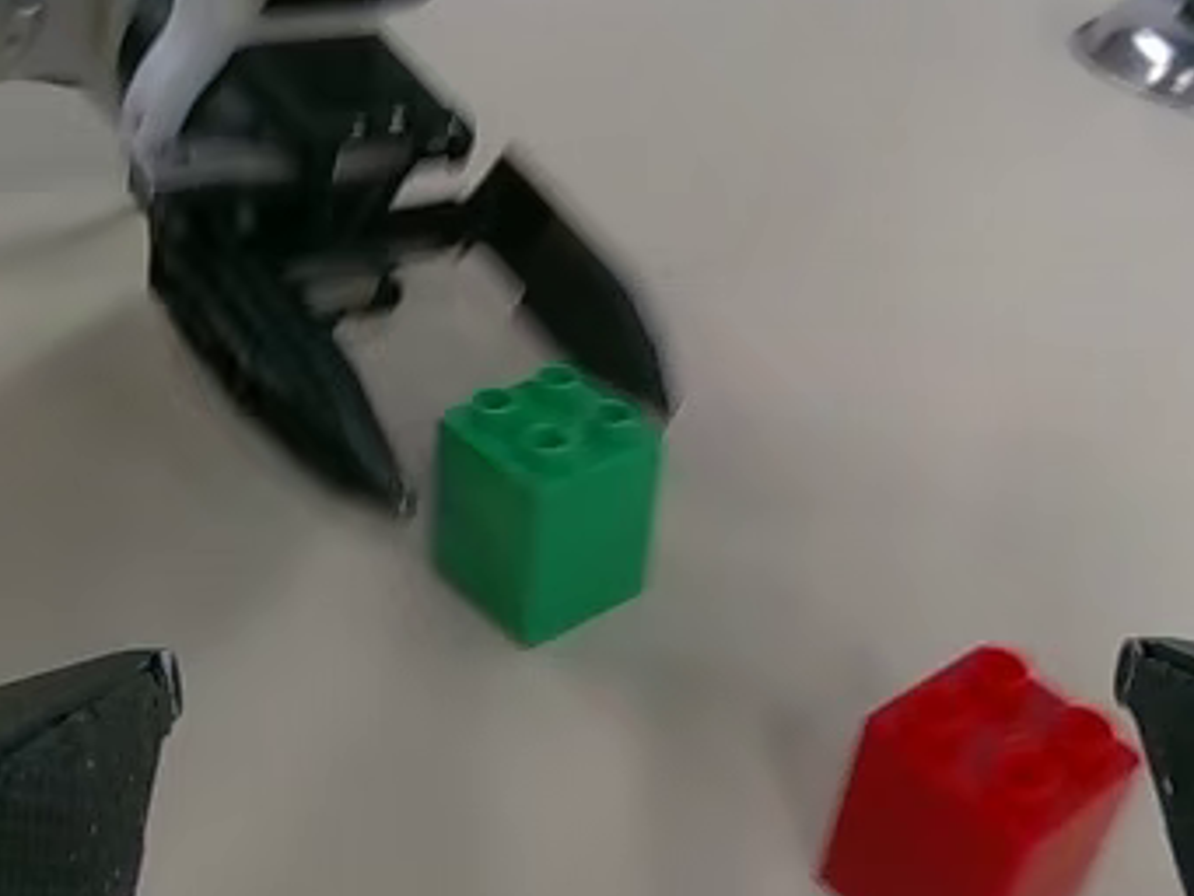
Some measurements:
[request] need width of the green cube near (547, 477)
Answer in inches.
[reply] 1.6
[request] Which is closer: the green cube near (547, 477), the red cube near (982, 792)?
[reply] red cube
